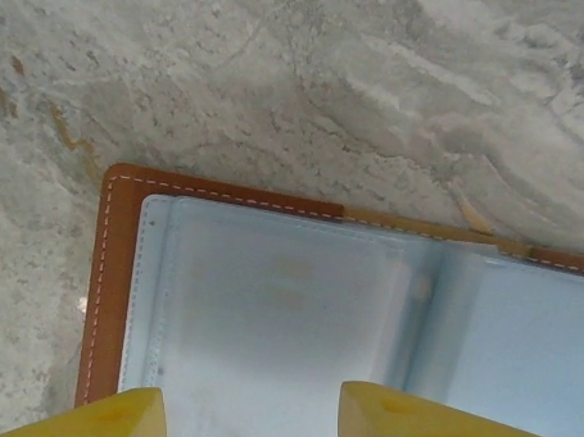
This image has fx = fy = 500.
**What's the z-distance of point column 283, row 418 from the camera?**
Point column 283, row 418 is at a depth of 12.5 cm.

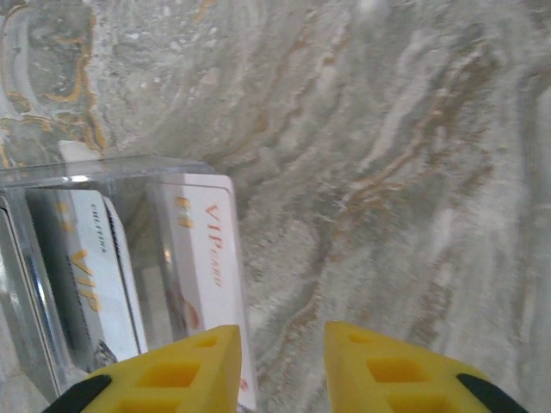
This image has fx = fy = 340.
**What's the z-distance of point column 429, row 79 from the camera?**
Point column 429, row 79 is at a depth of 20.0 cm.

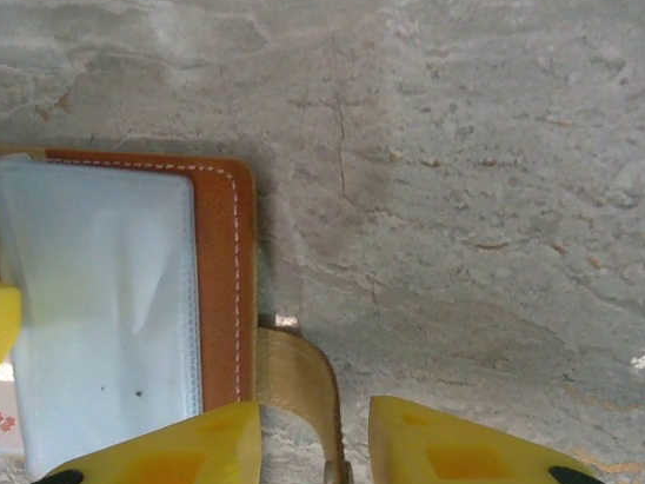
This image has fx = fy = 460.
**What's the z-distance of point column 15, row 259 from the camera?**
Point column 15, row 259 is at a depth of 11.9 cm.

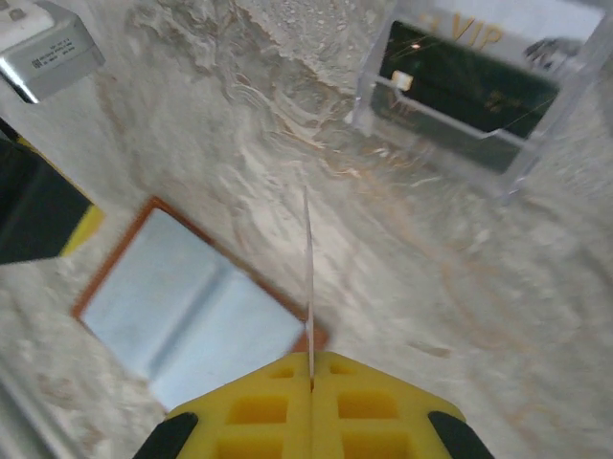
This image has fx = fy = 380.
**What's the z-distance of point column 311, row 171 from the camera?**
Point column 311, row 171 is at a depth of 24.7 cm.

